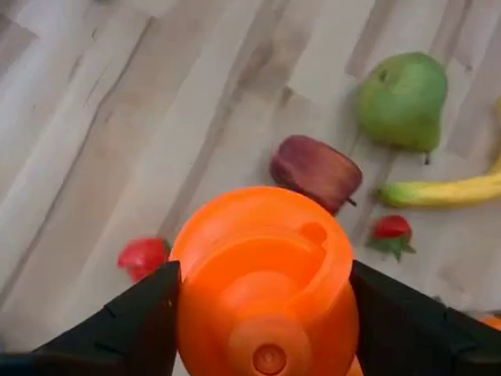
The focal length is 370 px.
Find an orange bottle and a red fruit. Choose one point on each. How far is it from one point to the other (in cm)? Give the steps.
Orange bottle: pixel (267, 311), depth: about 7.8 cm
Red fruit: pixel (145, 252), depth: about 29.7 cm
Difference in the image plane: about 7.8 cm
Depth difference = 29.7 - 7.8 = 21.9 cm
Straight-line distance = sqrt(difference in the image plane^2 + depth difference^2) = sqrt(7.8^2 + 21.9^2) = 23.2 cm
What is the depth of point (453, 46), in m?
0.39
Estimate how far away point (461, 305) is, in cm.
36.7
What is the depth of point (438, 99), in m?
0.31
